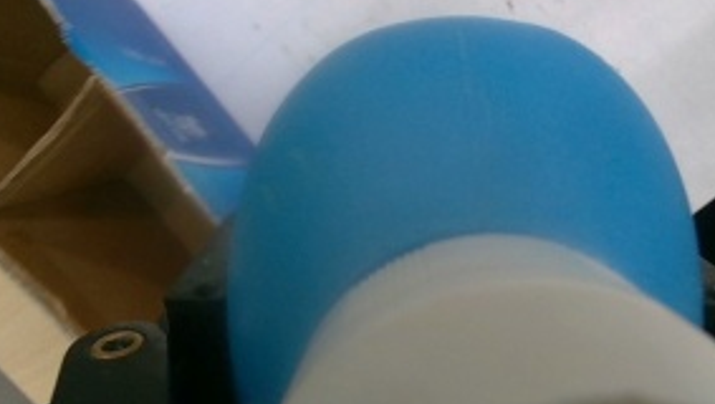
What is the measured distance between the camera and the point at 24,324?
0.470 m

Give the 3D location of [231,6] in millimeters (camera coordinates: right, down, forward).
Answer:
(-90, -140, 402)

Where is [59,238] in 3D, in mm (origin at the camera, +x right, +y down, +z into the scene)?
(-165, 21, 309)

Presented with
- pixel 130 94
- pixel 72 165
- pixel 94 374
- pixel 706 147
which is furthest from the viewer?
pixel 706 147

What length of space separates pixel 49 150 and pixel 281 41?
0.188 metres

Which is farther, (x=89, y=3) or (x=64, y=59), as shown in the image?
(x=64, y=59)

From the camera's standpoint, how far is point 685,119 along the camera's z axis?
0.389 m

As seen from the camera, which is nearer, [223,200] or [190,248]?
[223,200]

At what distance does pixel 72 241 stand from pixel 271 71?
6.99 inches

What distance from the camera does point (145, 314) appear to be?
327 mm

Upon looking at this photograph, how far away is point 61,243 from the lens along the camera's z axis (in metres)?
0.308

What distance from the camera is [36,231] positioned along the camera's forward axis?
0.978ft

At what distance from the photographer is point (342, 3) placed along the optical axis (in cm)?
39.5

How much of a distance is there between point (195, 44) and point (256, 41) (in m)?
0.045

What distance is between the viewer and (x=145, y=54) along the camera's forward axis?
33.4 centimetres

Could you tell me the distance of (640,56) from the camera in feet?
1.265

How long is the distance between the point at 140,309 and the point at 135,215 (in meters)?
0.092

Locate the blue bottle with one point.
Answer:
(468, 160)
